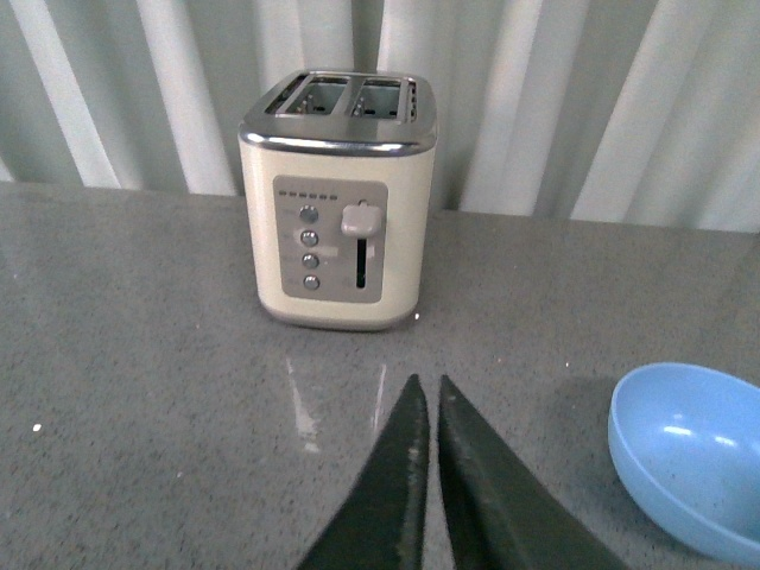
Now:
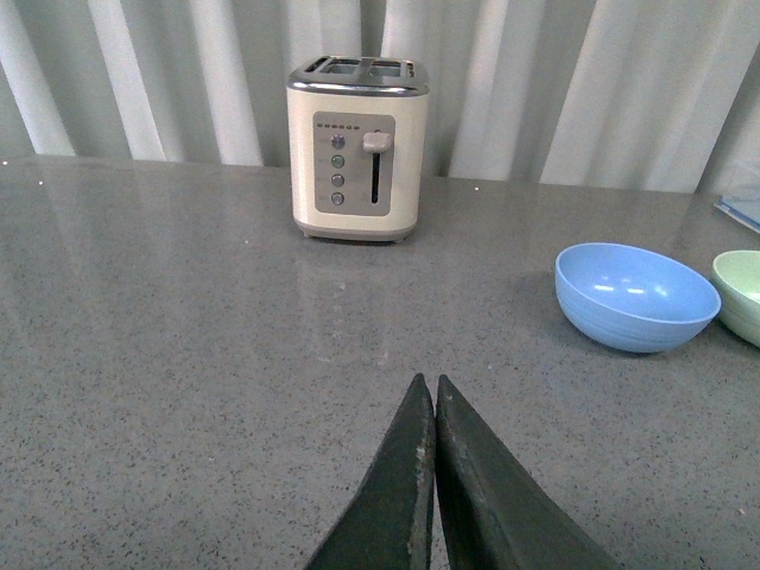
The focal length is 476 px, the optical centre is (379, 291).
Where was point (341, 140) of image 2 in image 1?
[313, 213]
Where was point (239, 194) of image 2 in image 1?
[201, 242]
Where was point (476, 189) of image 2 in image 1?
[494, 230]
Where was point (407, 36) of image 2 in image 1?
[411, 42]
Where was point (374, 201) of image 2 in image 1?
[360, 286]
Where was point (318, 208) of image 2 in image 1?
[287, 292]
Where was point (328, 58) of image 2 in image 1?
[307, 76]
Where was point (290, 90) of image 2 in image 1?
[243, 145]
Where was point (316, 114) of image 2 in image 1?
[277, 179]
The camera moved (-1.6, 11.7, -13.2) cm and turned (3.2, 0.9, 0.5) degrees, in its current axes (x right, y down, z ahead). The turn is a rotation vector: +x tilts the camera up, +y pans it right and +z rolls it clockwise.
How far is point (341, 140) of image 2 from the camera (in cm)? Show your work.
Same point in image 1: (313, 213)
Lens distortion: small
Without the rotation = (313, 213) rotated by (-3.2, -0.9, -0.5) degrees = (305, 241)
Parallax in y = 241 - 140 = 101 px
Pixels from centre = 241 - 291 = -50 px
Depth = (focal length * move down - pixels from centre * move ahead) / parallax = (476 * 11.7 - (-50) * (-13.2)) / 101 = (5569.2 - 660) / 101 = 4909.2 / 101 = 48.6 cm
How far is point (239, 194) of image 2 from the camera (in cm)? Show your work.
Same point in image 1: (201, 242)
Lens distortion: small
Without the rotation = (201, 242) rotated by (-3.2, -0.9, -0.5) degrees = (193, 270)
Parallax in y = 270 - 194 = 76 px
Pixels from centre = 270 - 291 = -21 px
Depth = (focal length * move down - pixels from centre * move ahead) / parallax = (476 * 11.7 - (-21) * (-13.2)) / 76 = (5569.2 - 277.2) / 76 = 5292 / 76 = 69.6 cm
